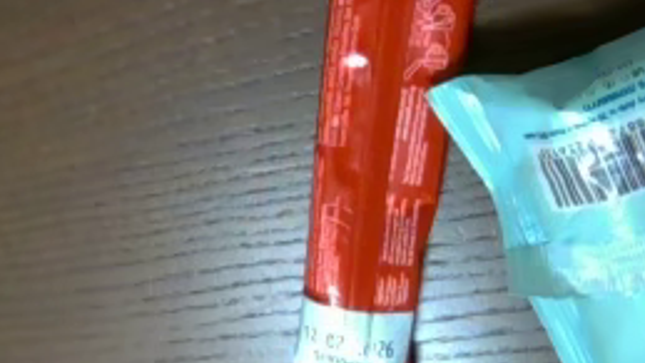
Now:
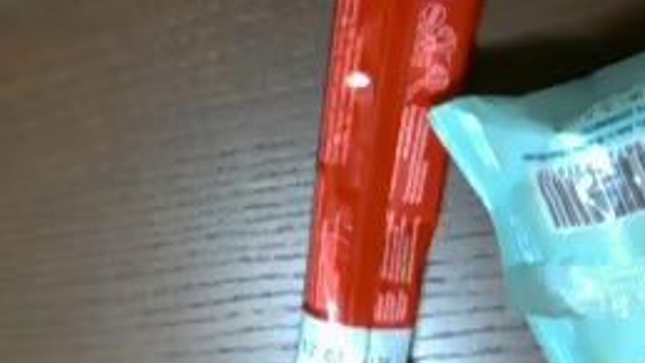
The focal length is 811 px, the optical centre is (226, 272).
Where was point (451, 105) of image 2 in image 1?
[451, 85]
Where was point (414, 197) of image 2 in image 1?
[414, 179]
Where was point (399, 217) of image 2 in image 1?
[400, 199]
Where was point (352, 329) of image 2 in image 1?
[353, 313]
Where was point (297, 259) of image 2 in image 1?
[298, 244]
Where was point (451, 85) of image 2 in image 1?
[451, 64]
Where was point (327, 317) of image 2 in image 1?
[328, 301]
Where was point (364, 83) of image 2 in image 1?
[362, 63]
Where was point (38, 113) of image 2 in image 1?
[35, 100]
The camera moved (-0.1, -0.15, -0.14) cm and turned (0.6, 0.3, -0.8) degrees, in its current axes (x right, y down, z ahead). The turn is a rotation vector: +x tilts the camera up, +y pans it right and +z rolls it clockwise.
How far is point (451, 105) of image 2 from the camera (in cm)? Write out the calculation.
Match in image 1: (451, 85)
Lens distortion: small
Without the rotation = (451, 85) rotated by (-0.6, -0.3, 0.8) degrees = (448, 97)
Shift in y = 97 - 105 = -8 px, too small to triangulate
Depth by eye ~ 17.1 cm
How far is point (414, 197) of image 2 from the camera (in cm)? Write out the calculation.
Match in image 1: (414, 179)
Lens distortion: small
Without the rotation = (414, 179) rotated by (-0.6, -0.3, 0.8) degrees = (411, 190)
Shift in y = 190 - 197 = -7 px, too small to triangulate
Depth by eye ~ 18.7 cm
